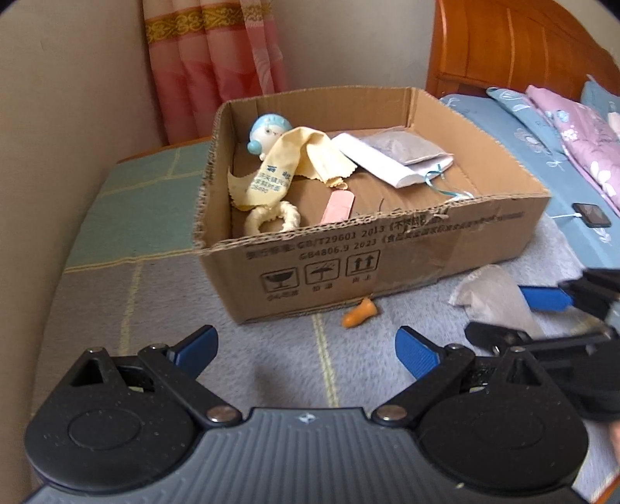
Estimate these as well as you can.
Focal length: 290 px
### Can you estimate how far the surface at (478, 80) is from the surface at (99, 169)?
About 1219 millimetres

### Tell me how far into the scene the surface at (99, 169) sits, measured from the camera.
About 332 millimetres

### Which one's nearer, the surface at (378, 247) or the surface at (288, 193)?
The surface at (378, 247)

### Does the surface at (341, 265) sit beyond the 100 millimetres mark from the camera?
Yes

### Is the surface at (335, 98) at a shallower depth than the surface at (478, 80)?
Yes

### How far from the camera would you say the surface at (205, 345) is?
About 121 millimetres

